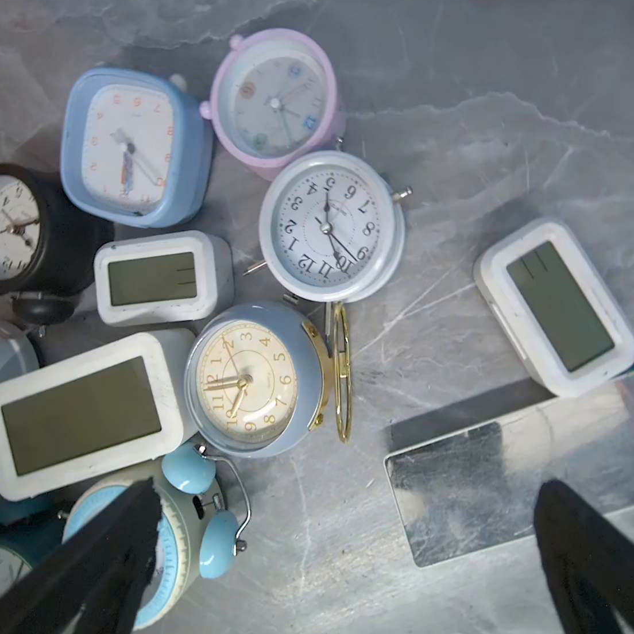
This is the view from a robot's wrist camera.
From the camera's view, to reach the white round clock at column 329, row 215, which way must the black clock at column 27, row 241 travel horizontally?
right
relative to the alarm clock at column 138, row 138, is the white round clock at column 329, row 215 left or right in the picture?
right
Assuming the black clock at column 27, row 241 stays put, should the alarm clock at column 138, row 138 be carried down or up in the picture to reach it?
down
Is the alarm clock at column 138, row 138 too wide for a parallel gripper with a 61 millimeters stroke? True or false?
true
